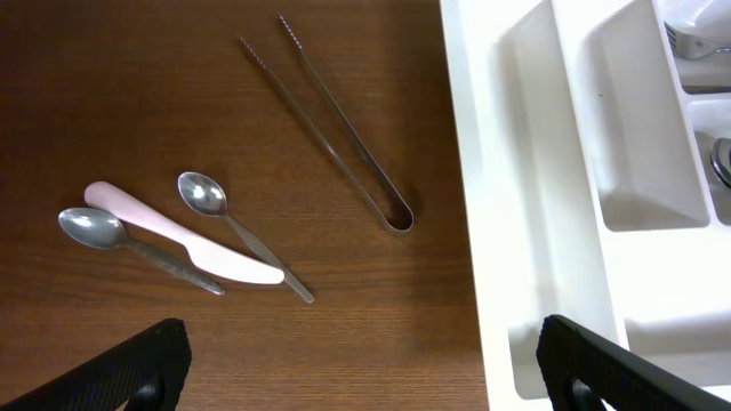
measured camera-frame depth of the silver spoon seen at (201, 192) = 11.1 inches.
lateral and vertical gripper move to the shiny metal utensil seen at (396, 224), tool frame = Right by 1.0 inches and down by 2.8 inches.
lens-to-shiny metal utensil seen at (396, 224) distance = 11.8 inches.
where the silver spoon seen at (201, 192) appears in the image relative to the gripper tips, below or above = Above.
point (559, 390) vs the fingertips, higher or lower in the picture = Lower.
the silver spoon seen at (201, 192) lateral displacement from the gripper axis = Left by 4.9 inches.
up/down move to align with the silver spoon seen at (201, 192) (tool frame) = Down by 1.7 inches.
